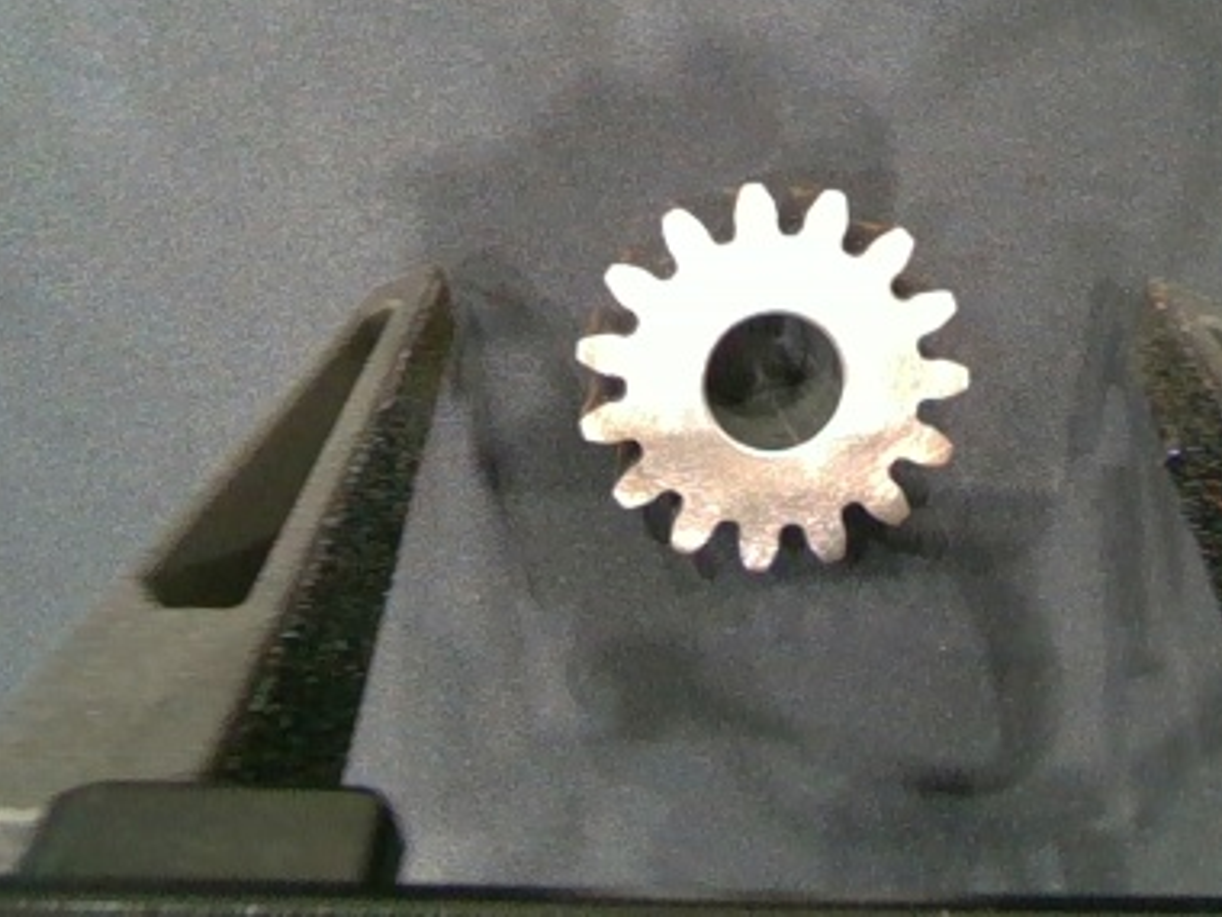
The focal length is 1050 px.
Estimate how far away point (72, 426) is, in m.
0.133
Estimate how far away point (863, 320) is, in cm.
11.2
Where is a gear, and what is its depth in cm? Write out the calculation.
Position in the image: (763, 294)
Edge pixels: (763, 187), (780, 541)
Span in pixels = √((780 − 763)² + (541 − 187)²) = 354 px
True span ≈ 3.9 cm
Distance from the camera = focal length × true span / span in pixels = 1050 × 3.9 / 354 = 11.6 cm
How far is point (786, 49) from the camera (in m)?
0.131
